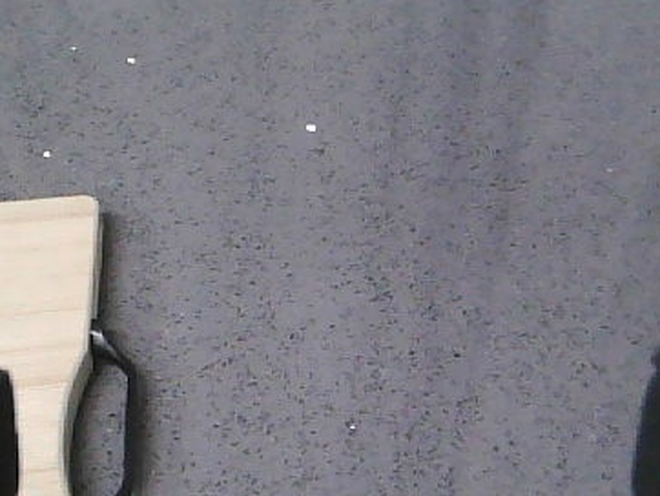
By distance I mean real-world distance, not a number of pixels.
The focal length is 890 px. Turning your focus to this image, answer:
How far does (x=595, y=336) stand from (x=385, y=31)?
27.8 cm

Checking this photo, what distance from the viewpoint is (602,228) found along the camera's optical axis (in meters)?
0.47

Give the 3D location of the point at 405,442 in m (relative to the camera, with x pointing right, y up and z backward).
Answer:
(0.032, -0.082, -0.386)

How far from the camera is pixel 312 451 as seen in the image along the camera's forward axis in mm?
383

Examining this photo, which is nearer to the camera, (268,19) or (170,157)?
(170,157)

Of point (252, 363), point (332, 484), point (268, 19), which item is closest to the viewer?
point (332, 484)

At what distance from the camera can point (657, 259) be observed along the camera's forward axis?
461mm

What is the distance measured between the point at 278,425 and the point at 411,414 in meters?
0.06

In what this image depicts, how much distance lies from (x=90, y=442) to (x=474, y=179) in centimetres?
24.8

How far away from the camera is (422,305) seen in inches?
17.24

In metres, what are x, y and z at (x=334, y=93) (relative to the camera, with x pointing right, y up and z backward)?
(0.003, 0.097, -0.558)

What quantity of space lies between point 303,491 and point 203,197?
0.602ft

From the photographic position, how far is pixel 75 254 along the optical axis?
43.5 centimetres

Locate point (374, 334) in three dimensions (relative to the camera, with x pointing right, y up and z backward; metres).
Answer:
(0.021, -0.041, -0.425)

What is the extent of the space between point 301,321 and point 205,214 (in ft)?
0.30

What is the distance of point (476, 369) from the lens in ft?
1.35

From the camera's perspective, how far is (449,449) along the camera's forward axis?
384mm

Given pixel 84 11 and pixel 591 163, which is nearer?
pixel 591 163

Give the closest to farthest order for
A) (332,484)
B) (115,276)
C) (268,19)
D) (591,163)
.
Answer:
1. (332,484)
2. (115,276)
3. (591,163)
4. (268,19)

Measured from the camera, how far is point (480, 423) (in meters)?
0.39

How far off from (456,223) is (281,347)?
0.403ft

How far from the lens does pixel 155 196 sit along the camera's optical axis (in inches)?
19.34

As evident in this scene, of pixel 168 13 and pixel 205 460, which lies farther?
pixel 168 13
